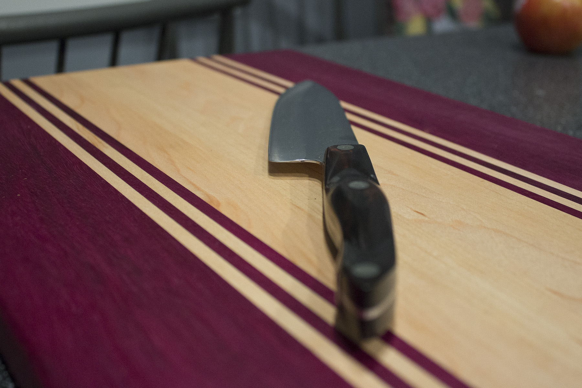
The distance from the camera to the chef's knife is 39 centimetres.
